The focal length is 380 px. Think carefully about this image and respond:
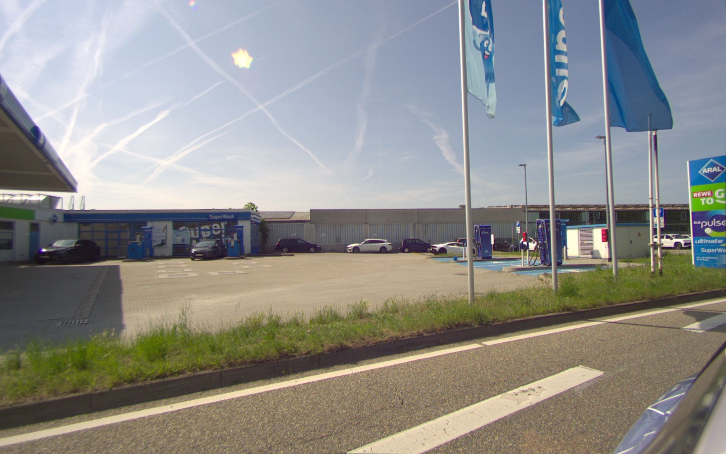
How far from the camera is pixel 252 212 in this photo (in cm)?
3271

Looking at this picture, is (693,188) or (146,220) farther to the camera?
(146,220)

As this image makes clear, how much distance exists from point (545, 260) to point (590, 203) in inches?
1282

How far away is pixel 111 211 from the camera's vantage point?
3093cm

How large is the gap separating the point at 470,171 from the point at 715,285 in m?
6.86

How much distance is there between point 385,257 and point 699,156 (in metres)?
21.3

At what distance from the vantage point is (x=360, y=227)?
41539mm

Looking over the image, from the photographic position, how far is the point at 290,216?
145 feet

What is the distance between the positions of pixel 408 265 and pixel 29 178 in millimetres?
21709

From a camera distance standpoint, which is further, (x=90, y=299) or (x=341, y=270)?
(x=341, y=270)

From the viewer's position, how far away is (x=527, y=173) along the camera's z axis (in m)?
25.7

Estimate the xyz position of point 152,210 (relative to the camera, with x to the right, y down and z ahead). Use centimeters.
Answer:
(-1712, -95, 3127)

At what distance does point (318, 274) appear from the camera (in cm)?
1697

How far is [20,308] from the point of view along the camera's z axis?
30.3ft

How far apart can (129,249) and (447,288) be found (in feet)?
82.5

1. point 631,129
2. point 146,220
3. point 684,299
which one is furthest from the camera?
point 146,220

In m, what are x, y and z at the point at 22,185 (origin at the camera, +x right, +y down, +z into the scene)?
(-20.65, -2.18, 23.11)

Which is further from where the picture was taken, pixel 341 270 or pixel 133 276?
pixel 341 270

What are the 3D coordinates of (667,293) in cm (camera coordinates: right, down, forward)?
(630, 139, 766)

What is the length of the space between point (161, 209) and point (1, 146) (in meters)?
17.5

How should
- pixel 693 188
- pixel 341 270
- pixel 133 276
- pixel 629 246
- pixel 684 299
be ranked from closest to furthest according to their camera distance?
1. pixel 684 299
2. pixel 693 188
3. pixel 133 276
4. pixel 341 270
5. pixel 629 246

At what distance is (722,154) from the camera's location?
12.5 meters

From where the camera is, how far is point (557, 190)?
8074mm
